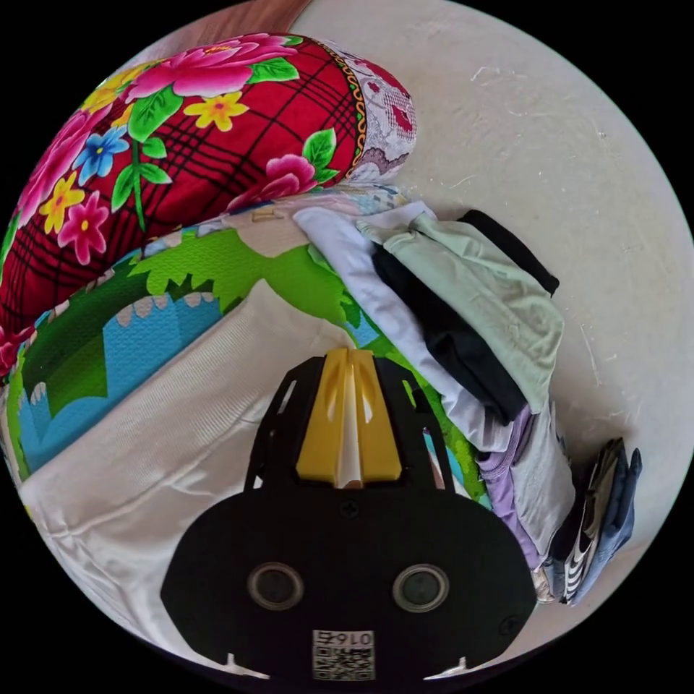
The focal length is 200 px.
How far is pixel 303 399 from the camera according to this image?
83mm

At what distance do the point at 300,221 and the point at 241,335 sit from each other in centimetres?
17.3

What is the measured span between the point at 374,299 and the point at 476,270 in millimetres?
166

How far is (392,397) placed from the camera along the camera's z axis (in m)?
0.084

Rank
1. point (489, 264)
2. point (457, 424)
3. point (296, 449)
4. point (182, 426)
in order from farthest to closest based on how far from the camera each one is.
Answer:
point (489, 264), point (457, 424), point (182, 426), point (296, 449)

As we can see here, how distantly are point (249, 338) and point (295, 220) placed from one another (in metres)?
0.176

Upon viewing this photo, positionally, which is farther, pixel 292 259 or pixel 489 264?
pixel 489 264

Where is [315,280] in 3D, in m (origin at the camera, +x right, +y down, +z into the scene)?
(-0.039, -0.084, 0.224)

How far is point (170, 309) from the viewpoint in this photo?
5.70 inches

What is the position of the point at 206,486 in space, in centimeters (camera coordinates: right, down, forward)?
(-10.1, 9.4, 10.3)

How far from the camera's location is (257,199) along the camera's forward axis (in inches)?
8.52

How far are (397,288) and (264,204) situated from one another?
0.230 meters

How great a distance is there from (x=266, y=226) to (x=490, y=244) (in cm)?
37.1

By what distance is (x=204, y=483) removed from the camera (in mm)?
103

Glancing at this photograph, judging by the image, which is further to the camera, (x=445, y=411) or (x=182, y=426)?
(x=445, y=411)

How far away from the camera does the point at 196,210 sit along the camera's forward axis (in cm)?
16.3

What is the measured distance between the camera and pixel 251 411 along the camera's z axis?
13.6 cm

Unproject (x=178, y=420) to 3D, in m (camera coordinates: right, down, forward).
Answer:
(-0.126, 0.049, 0.113)

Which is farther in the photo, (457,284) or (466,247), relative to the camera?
(466,247)

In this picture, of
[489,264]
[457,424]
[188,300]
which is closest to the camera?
[188,300]

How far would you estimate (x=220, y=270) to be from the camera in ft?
0.592

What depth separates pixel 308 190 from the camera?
26.8cm

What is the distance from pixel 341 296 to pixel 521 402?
0.257m
